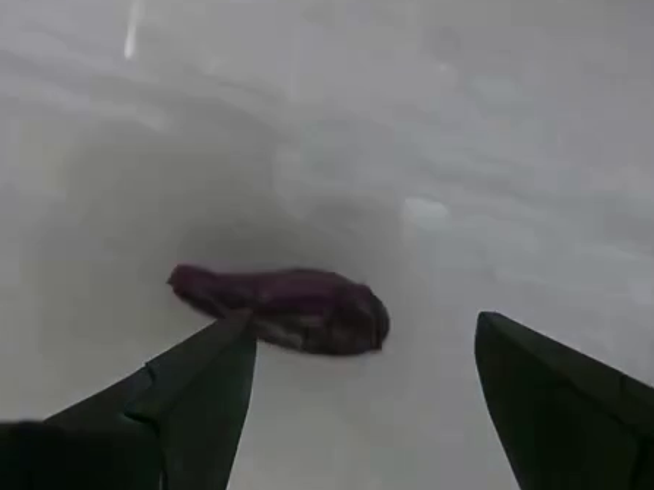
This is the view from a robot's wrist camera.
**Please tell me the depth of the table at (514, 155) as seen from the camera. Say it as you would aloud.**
Fifteen centimetres.

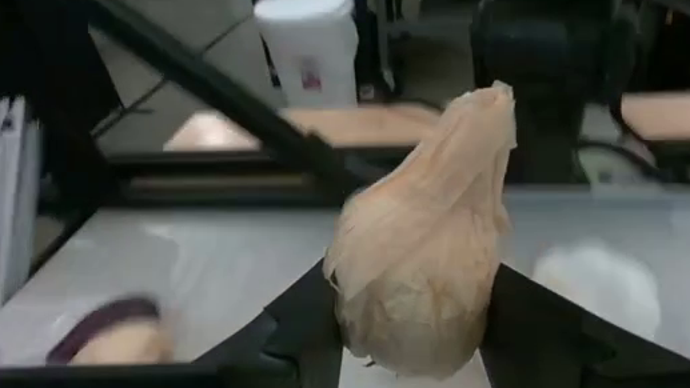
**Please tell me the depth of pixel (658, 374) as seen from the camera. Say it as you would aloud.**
Five centimetres.

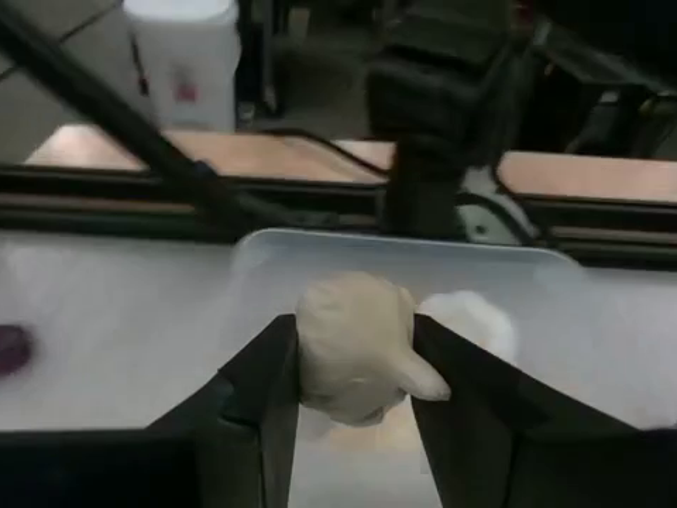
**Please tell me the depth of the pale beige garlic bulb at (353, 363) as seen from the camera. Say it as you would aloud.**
Nine centimetres.

